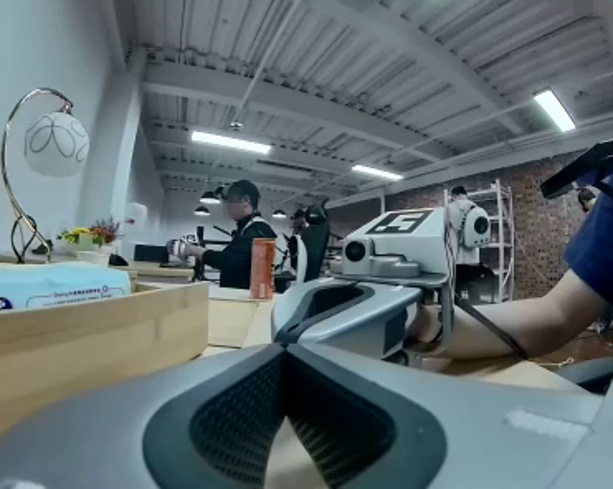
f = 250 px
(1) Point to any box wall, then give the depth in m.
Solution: (75, 352), 0.11 metres
